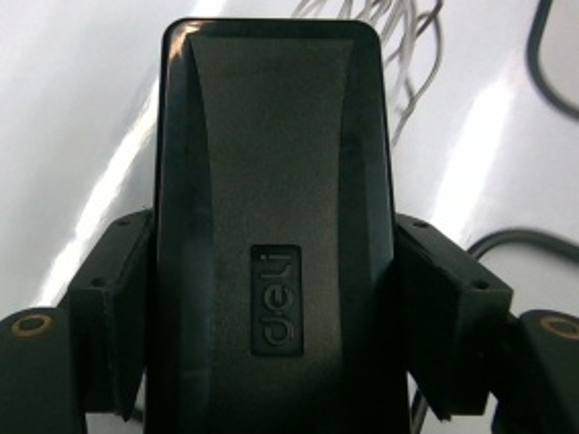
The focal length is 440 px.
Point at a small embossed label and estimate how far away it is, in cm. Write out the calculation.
Pixel: (278, 292)
Endpoints: (277, 245), (277, 355)
Apparent size = 355 - 245 = 110 px
Real size ~ 1.9 cm
Depth = focal length * real size / apparent size = 440 * 1.9 / 110 = 7.6 cm
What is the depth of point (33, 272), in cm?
11.9
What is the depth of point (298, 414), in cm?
7.2
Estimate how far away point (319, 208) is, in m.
0.08
